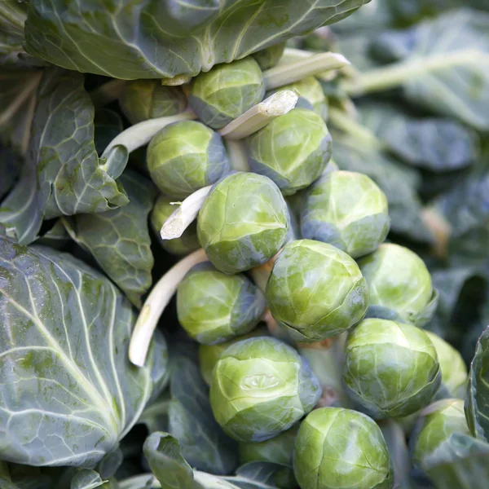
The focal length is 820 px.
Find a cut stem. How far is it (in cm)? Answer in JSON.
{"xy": [159, 306], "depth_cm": 28.8}
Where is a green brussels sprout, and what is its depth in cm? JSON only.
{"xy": [261, 389], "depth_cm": 25.9}
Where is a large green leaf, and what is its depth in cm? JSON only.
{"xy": [121, 237], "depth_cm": 28.6}
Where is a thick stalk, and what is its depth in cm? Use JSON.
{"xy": [405, 72], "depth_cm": 42.1}
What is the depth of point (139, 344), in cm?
28.7
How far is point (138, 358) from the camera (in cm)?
28.6
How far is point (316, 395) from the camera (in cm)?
26.9
